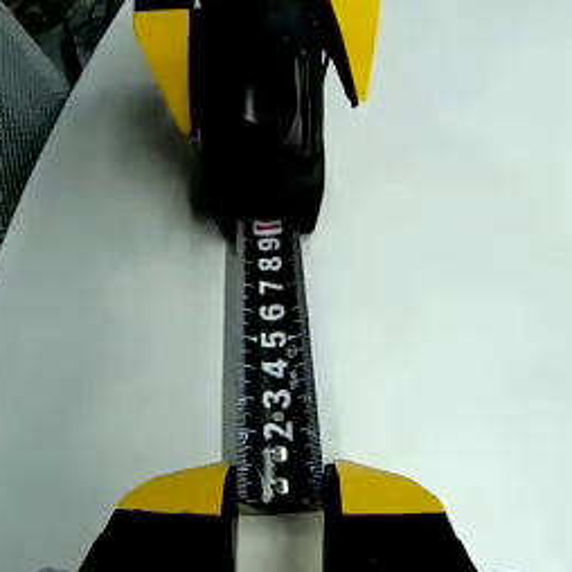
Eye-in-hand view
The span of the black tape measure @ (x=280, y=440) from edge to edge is 0.020 metres.
